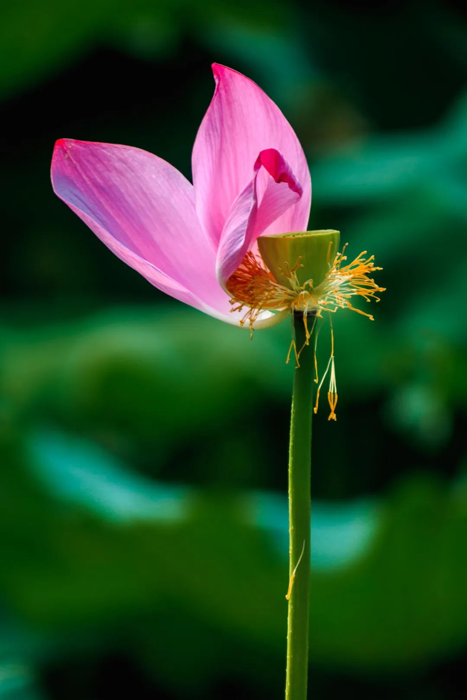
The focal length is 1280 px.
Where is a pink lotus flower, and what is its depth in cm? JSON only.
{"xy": [199, 211], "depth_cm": 50.2}
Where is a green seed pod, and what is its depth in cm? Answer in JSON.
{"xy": [301, 252], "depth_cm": 47.8}
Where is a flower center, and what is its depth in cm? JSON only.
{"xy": [304, 297], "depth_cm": 48.3}
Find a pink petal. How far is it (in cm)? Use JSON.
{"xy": [143, 218], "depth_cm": 50.0}
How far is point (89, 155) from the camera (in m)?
0.502
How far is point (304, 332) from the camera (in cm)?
47.4
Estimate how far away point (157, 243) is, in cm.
50.0
